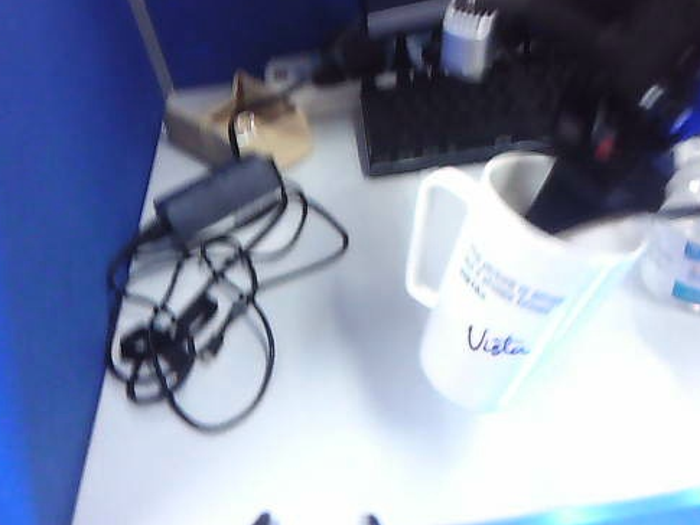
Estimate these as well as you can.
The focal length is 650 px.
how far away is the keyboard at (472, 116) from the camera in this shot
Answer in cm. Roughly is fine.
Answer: It's 65 cm away.
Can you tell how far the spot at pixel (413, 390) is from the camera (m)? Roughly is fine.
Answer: 0.47 m.
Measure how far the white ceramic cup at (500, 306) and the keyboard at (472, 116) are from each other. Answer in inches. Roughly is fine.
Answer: About 15 in.
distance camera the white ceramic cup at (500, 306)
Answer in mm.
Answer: Estimated at 310 mm.
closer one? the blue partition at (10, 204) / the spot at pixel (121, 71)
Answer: The blue partition at (10, 204) is in front.
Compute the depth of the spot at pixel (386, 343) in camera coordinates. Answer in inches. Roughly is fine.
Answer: Somewhere near 20 in.
